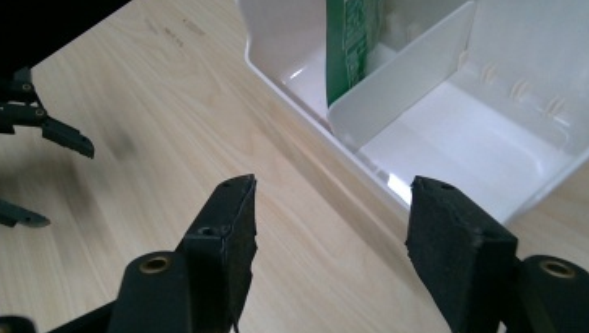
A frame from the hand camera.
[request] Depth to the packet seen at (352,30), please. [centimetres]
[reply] ~19.8 cm
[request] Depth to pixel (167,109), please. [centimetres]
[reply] ~35.0 cm
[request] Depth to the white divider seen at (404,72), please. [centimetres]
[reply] ~23.8 cm
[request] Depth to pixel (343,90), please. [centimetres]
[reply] ~22.3 cm
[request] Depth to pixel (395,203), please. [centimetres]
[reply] ~20.9 cm
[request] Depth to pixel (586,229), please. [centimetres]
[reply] ~20.0 cm
